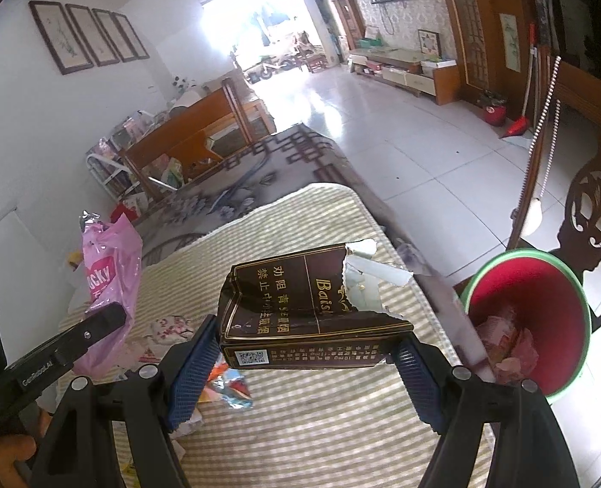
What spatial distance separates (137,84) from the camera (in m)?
1.681

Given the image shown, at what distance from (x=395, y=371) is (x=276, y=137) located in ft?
2.056

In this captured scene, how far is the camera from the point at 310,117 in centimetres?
263.1

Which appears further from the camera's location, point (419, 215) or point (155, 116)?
point (155, 116)

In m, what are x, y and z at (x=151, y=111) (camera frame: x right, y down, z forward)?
(-1.311, -1.180, 1.823)

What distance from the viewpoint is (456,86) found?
181.6 cm

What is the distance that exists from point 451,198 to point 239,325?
147.2 cm

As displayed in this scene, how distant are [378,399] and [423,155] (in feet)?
5.657

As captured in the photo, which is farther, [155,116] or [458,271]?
[155,116]

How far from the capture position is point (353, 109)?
7.921ft

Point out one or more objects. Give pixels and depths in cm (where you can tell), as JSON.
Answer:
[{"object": "red bin", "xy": [530, 319]}, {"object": "torn dark carton", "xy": [304, 307], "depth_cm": 10.4}]

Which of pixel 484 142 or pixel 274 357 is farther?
pixel 484 142

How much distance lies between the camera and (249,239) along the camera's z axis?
17.12 inches

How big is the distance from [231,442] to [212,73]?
3.892 meters

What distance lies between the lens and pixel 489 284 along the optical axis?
336mm

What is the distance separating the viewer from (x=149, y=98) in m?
1.872

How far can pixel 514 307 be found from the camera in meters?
0.353

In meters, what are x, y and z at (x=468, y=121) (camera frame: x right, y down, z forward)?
(1.369, -1.020, 1.650)
